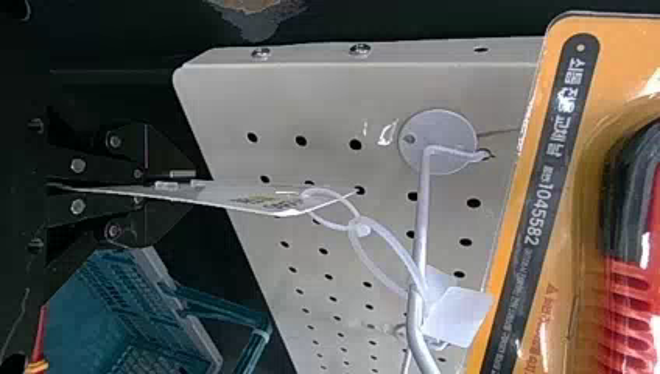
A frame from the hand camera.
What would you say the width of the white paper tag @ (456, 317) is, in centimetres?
1.3 cm
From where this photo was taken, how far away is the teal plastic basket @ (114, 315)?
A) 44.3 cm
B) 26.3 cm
A
